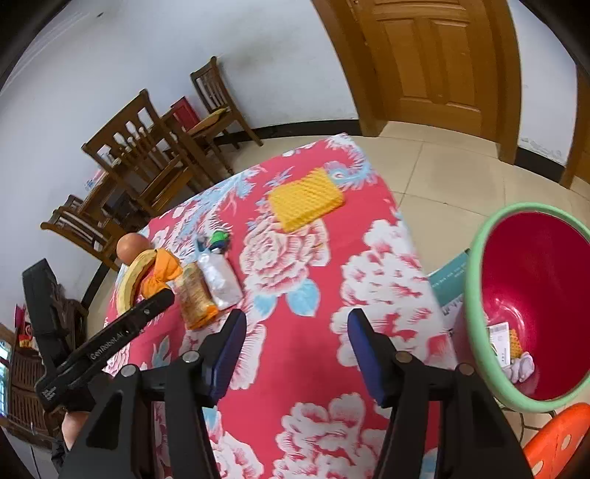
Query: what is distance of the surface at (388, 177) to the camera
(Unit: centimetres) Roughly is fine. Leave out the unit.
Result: 101
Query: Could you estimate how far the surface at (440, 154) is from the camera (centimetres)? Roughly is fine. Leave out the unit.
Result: 95
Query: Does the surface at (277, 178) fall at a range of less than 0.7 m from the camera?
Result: yes
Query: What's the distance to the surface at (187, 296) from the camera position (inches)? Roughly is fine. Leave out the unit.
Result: 10
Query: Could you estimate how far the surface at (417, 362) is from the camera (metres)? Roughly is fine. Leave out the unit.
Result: 0.07
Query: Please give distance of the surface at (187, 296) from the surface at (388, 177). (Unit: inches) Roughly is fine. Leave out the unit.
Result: 42
